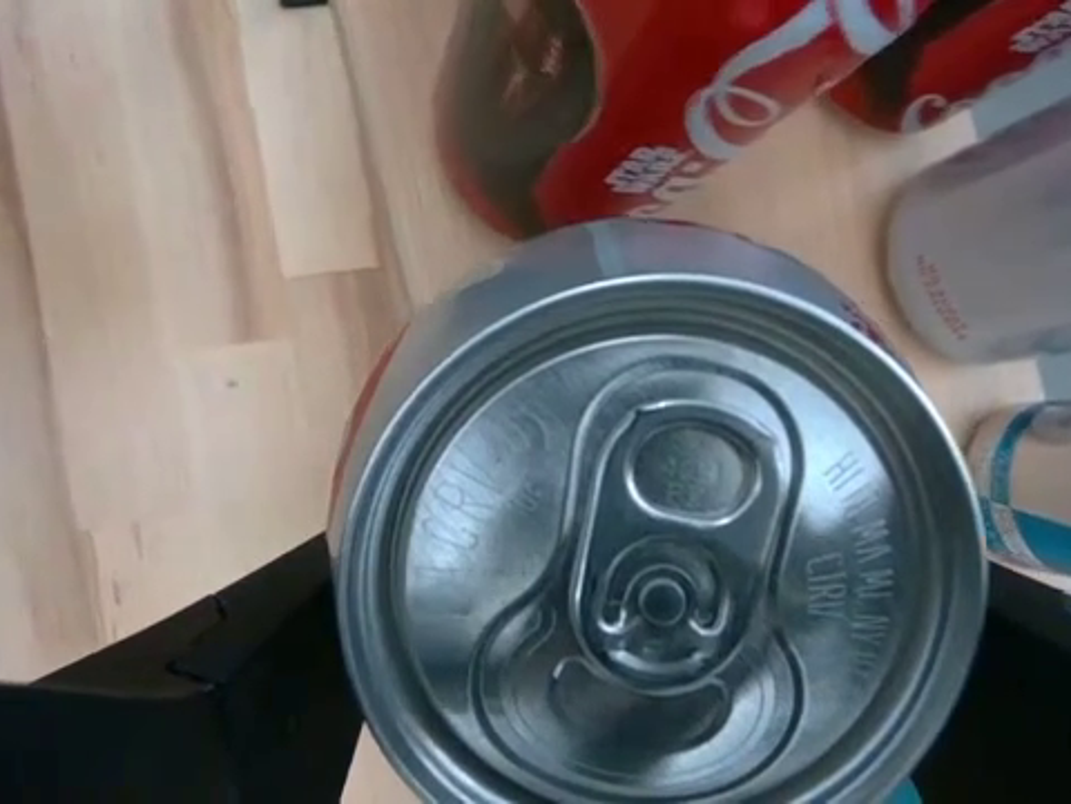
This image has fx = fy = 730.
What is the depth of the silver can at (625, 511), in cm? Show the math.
Physical size ≈ 6.2 cm
Edges: (333, 511), (976, 511)
Size in the image = 976 - 333 = 643 px
Distance from the camera = focal length × physical size / size in the image = 730 × 6.2 / 643 = 7.0 cm
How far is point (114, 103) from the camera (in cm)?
30.0
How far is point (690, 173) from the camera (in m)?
0.14
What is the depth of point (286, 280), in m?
0.31
